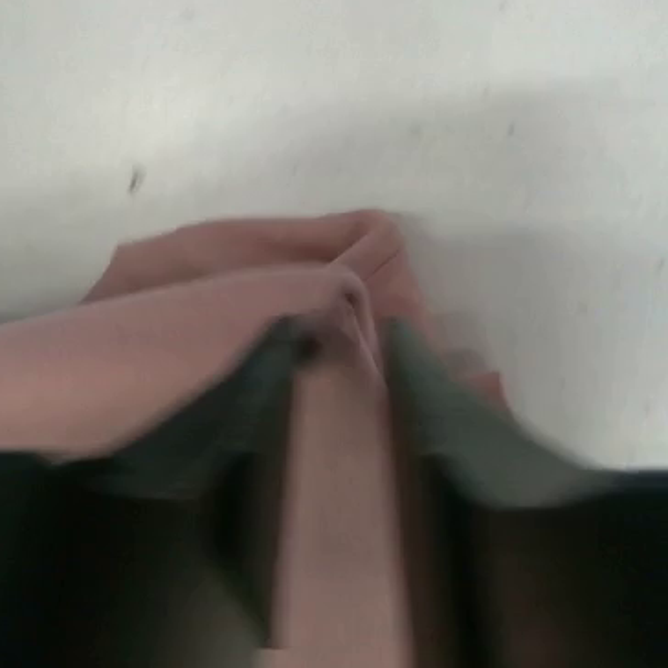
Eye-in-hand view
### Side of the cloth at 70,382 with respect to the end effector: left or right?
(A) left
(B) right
A

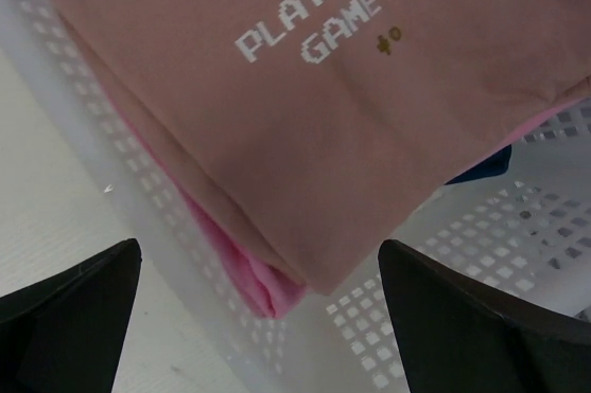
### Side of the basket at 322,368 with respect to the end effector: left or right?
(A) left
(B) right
B

